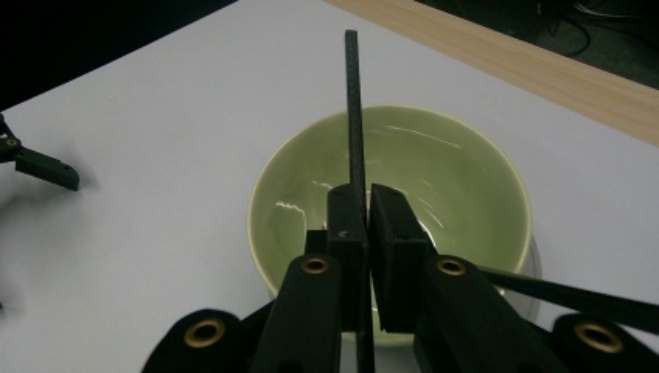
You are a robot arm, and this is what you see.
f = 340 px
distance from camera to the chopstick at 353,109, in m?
I'd estimate 0.129 m.
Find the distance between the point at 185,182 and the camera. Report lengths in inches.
Roughly 10.4 in from the viewpoint.
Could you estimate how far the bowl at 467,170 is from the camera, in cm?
17.5 cm or so.
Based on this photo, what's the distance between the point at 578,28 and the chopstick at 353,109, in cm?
I'd say 183.1 cm.
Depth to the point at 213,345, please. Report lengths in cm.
5.4 cm, roughly.
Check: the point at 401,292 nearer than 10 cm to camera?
yep
